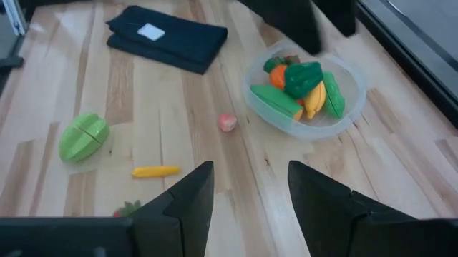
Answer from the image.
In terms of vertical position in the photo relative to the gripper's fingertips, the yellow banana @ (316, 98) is further up.
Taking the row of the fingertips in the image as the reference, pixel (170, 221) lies below it.
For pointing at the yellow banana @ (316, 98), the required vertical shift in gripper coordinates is down.
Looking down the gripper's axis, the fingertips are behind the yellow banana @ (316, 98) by 0.244 m.
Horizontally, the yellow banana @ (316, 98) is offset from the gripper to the right.
